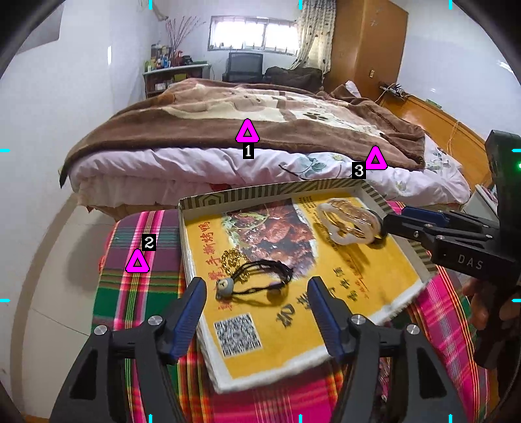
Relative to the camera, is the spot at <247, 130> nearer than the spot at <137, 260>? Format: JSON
{"estimate": false}
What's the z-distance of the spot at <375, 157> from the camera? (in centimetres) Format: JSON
{"estimate_cm": 66.3}
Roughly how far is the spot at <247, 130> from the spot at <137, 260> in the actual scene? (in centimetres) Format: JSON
{"estimate_cm": 56.0}
